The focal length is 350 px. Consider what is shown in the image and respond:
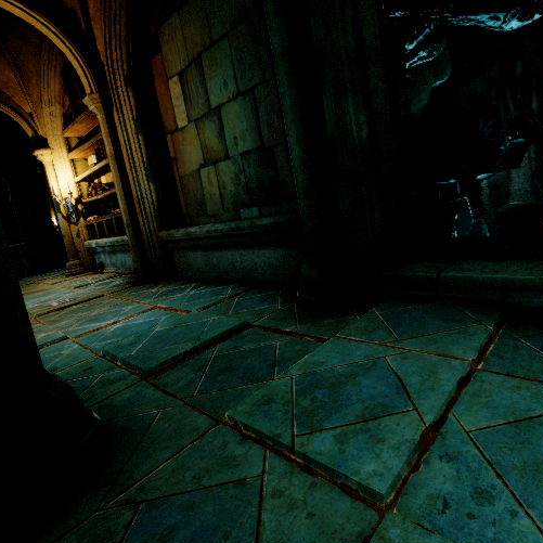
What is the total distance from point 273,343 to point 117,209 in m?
6.02

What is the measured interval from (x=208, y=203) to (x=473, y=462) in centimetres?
497

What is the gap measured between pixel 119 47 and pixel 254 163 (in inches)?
124

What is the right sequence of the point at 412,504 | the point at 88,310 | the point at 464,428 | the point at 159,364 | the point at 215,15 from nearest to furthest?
the point at 412,504
the point at 464,428
the point at 159,364
the point at 215,15
the point at 88,310

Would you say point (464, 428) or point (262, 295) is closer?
point (464, 428)

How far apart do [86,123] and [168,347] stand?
23.4 feet

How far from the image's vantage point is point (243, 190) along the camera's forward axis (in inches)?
193

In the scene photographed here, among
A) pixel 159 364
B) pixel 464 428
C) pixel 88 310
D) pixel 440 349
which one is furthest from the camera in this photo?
pixel 88 310

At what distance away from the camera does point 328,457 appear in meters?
1.42

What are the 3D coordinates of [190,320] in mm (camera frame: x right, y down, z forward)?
(-794, 460, 3474)

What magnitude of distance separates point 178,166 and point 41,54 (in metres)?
4.69

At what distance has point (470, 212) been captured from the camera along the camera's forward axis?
27962 mm

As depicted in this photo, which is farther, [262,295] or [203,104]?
[203,104]

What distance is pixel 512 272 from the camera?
254cm

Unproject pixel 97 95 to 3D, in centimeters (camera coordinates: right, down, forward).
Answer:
(-282, -286, 545)

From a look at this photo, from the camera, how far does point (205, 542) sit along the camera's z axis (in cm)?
123

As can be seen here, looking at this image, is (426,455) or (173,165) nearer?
(426,455)

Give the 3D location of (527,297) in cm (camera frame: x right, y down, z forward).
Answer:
(177, 17, 238)

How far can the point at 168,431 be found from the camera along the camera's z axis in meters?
1.85

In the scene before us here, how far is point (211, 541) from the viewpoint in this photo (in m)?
1.23

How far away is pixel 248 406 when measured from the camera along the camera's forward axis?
1.86 meters

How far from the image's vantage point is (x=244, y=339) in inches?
115

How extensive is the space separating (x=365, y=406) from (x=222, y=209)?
421 cm
